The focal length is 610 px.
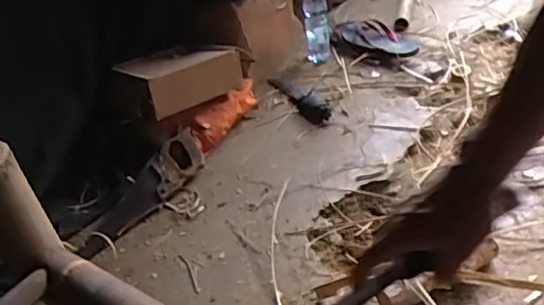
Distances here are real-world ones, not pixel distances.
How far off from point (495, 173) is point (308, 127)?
41.83 inches

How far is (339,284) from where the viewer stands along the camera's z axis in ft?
3.589

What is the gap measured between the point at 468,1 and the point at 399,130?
751 millimetres

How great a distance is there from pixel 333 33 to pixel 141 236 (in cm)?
86.8

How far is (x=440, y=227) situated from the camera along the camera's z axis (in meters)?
0.494

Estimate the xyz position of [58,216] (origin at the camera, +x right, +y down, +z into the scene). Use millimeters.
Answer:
(-470, 141, 1342)

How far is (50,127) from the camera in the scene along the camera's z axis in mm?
1351

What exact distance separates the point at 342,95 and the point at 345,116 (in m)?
0.088

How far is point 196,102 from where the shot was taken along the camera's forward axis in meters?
1.467

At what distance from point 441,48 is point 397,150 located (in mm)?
499

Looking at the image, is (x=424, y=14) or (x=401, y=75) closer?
(x=401, y=75)

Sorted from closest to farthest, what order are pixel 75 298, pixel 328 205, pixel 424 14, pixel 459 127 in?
1. pixel 75 298
2. pixel 328 205
3. pixel 459 127
4. pixel 424 14

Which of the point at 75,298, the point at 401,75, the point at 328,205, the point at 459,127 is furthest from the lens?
the point at 401,75

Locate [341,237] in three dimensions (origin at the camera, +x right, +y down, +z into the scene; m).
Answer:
(0.142, 0.176, 1.245)

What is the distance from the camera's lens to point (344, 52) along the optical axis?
1.781 metres

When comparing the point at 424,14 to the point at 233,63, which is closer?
the point at 233,63

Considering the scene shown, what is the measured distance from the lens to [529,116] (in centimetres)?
44.8

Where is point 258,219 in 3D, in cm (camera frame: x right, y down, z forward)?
(-2.8, 14.1, 128.1)

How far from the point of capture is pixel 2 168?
735mm

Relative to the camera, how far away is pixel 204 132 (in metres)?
1.479

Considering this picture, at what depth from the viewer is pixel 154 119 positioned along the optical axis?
142.3 centimetres

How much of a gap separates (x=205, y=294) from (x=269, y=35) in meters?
0.826

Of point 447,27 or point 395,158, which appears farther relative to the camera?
point 447,27
